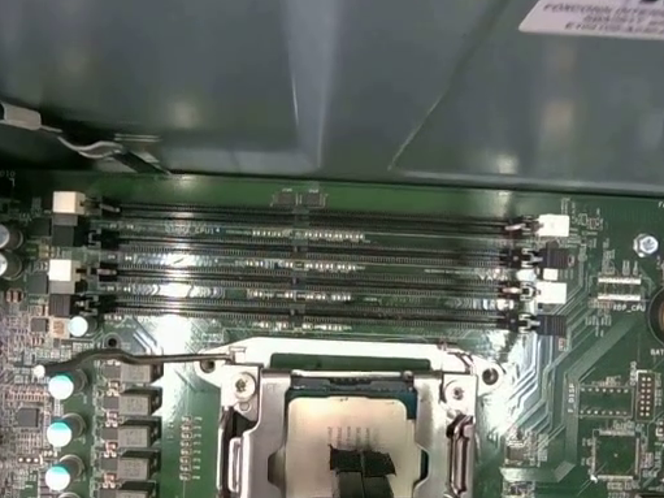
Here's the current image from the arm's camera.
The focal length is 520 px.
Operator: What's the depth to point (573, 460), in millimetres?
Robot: About 174 mm from the camera.
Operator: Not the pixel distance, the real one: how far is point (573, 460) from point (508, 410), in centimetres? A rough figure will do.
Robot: It's about 3 cm.
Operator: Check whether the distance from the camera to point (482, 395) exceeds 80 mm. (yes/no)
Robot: Yes.
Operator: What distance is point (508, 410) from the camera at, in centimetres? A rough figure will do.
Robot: Its depth is about 17 cm.
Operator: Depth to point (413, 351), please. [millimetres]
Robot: About 172 mm from the camera.
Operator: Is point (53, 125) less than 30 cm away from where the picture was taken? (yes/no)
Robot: Yes.
